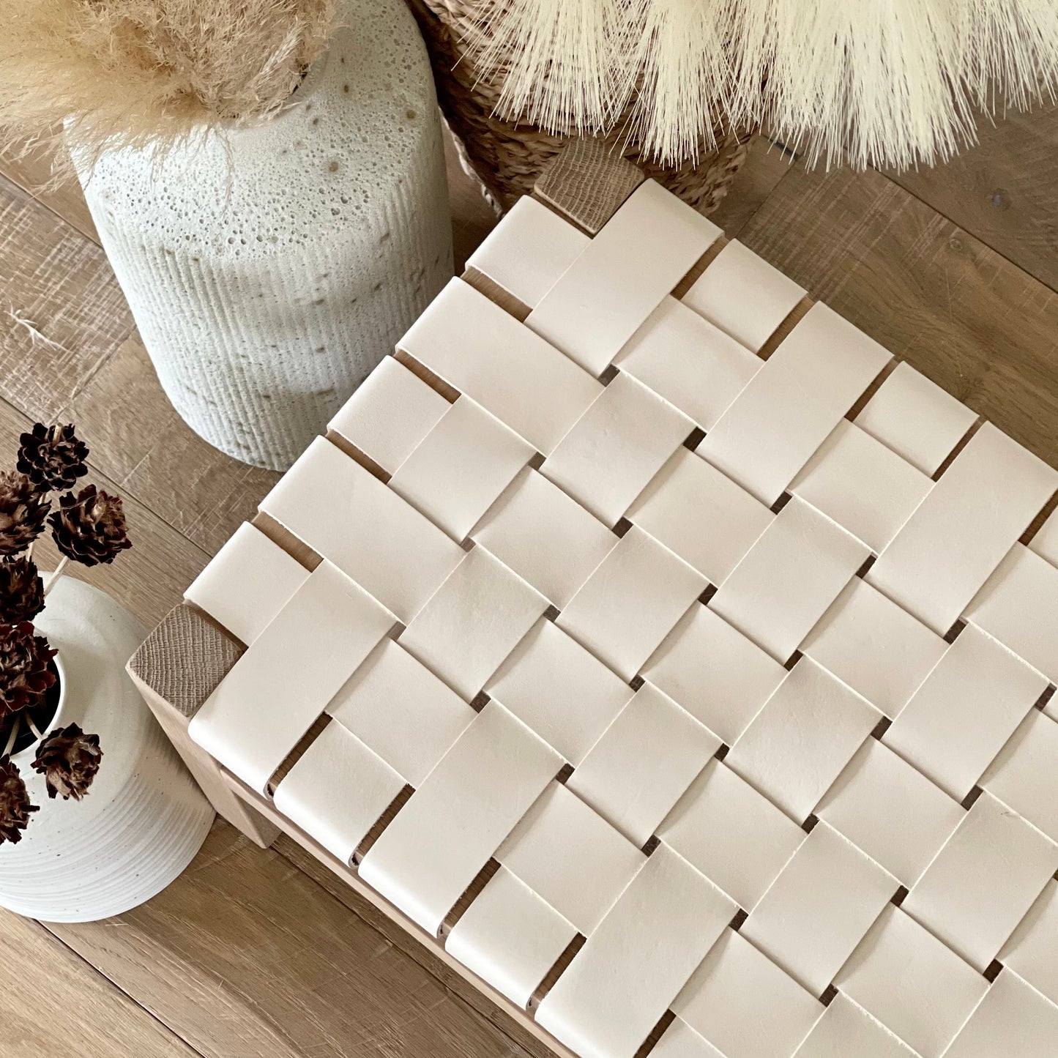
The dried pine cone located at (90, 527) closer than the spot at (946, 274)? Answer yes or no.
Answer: Yes
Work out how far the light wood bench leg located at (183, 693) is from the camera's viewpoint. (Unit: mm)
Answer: That's 996 millimeters.
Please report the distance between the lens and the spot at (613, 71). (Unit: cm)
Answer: Close to 107.7 centimeters.
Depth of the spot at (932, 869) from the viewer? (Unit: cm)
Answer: It's 98.1 centimeters away.
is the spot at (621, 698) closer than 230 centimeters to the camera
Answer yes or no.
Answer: Yes
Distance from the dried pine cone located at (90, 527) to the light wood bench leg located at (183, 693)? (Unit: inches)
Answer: Around 4.0 inches, point to point.
